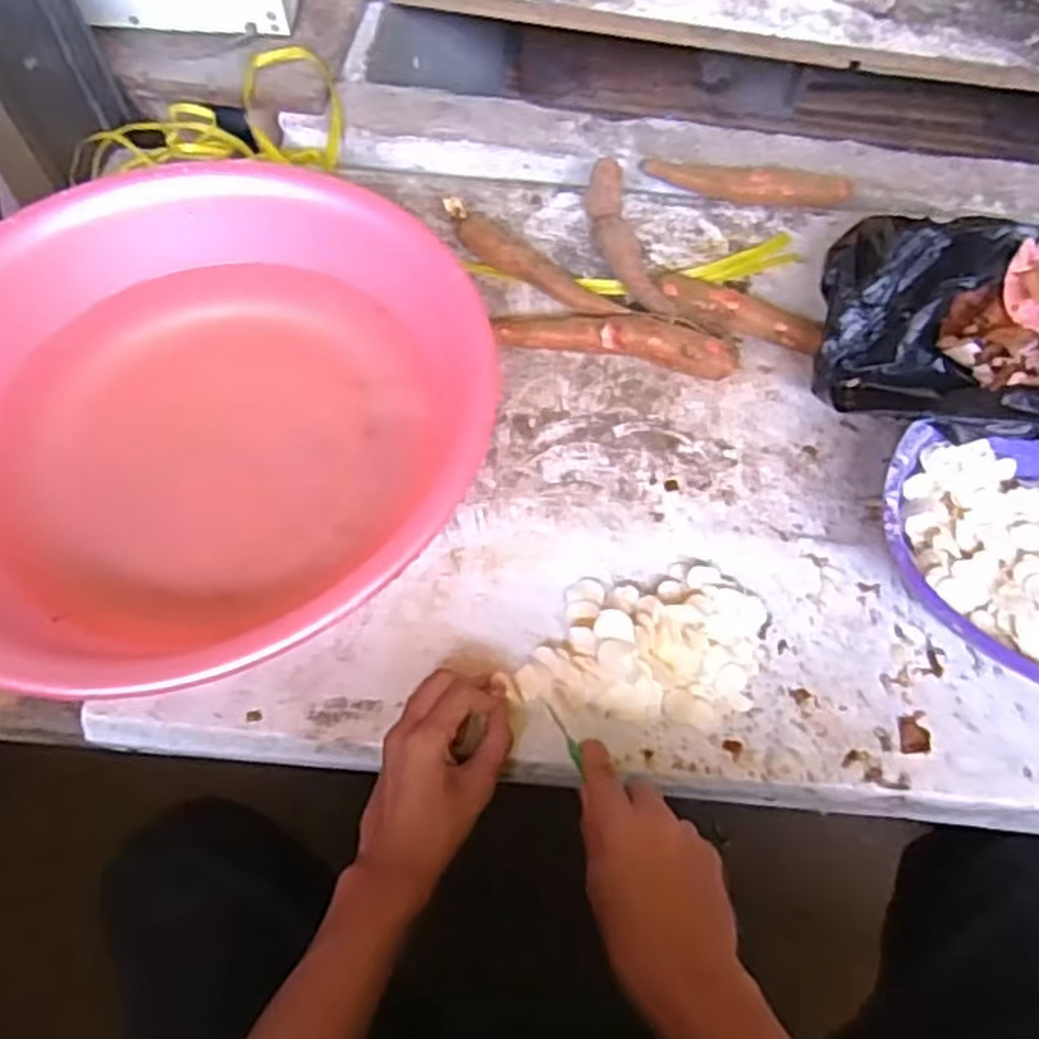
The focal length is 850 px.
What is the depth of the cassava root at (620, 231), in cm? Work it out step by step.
Endpoints: (600, 159), (664, 317)
True size: about 15.7 cm
Apparent size = sqrt((664 - 600)^2 + (317 - 159)^2) = 170 px
Depth = focal length * true size / apparent size = 850 * 15.7 / 170 = 78.5 cm
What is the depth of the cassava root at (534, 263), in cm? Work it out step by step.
Endpoints: (444, 201), (614, 314)
True size: about 18.3 cm
Apparent size = sqrt((614 - 444)^2 + (314 - 201)^2) = 204 px
Depth = focal length * true size / apparent size = 850 * 18.3 / 204 = 76.2 cm
